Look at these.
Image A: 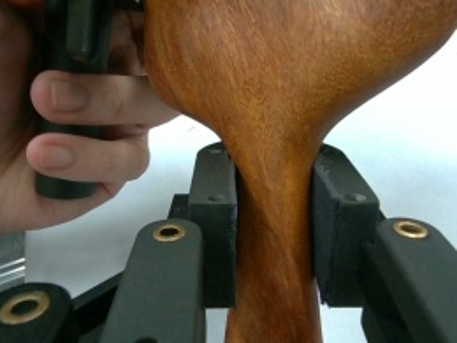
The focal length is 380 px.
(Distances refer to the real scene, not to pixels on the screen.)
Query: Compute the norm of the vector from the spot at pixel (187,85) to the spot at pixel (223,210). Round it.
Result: It's about 3 cm.
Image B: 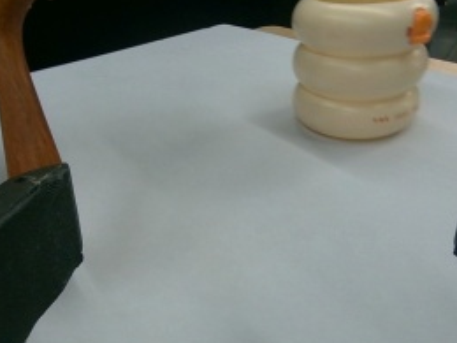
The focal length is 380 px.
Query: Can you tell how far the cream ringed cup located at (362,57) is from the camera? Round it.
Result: Close to 26 cm.
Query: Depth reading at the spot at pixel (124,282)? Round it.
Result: Somewhere near 20 cm.
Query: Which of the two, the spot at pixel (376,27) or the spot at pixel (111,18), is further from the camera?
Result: I think the spot at pixel (111,18).
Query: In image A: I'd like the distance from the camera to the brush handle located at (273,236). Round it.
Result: Roughly 8 cm.
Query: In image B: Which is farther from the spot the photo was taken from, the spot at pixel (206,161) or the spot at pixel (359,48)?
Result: Probably the spot at pixel (206,161).
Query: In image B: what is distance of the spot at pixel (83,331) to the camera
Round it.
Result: I'd say 18 cm.
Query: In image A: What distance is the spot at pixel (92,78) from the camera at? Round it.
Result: Its depth is about 14 cm.
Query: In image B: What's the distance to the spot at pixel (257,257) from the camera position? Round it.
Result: It's 21 cm away.
